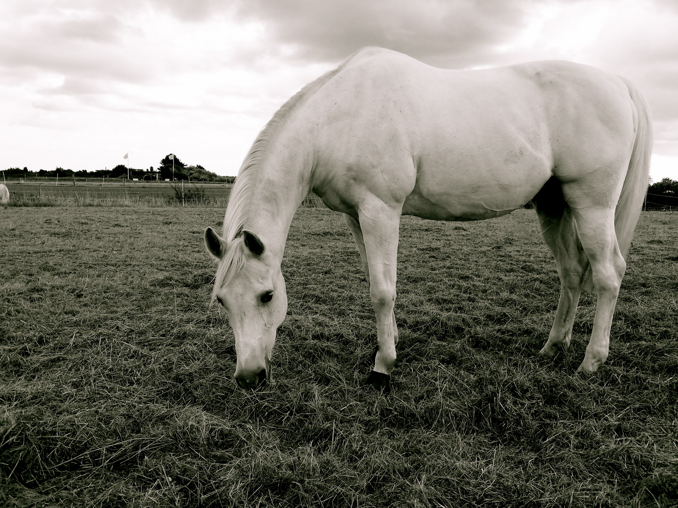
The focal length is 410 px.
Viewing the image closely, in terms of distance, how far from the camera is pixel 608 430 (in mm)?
2264

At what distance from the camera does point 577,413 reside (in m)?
2.45

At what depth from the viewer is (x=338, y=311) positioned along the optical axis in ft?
14.0

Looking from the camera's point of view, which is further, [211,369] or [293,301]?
[293,301]

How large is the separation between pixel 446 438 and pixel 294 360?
4.45 feet

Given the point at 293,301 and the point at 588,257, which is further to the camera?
the point at 293,301

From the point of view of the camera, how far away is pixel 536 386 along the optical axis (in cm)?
273

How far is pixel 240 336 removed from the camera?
245cm

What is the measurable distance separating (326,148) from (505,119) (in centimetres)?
135

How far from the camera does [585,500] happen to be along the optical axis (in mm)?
1758

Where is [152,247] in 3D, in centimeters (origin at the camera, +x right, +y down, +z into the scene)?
(-341, -12, 748)

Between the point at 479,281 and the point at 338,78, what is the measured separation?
3.44 meters

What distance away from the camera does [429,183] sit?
295 cm

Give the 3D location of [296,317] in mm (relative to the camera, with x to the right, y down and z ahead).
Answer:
(-418, 626, 4020)

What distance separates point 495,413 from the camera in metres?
2.44

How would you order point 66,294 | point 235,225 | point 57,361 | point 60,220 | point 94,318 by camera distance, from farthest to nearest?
point 60,220 > point 66,294 > point 94,318 > point 57,361 > point 235,225

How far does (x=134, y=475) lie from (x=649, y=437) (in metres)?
2.58

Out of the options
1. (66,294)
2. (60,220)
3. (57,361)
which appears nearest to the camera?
(57,361)

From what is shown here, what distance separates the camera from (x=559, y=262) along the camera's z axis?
3.54 meters

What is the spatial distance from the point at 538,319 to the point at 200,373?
3.14 m

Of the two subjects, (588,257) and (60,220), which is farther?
(60,220)

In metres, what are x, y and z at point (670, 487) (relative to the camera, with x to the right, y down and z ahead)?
(1.40, 0.99, 1.74)

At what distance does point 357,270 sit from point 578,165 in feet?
11.1
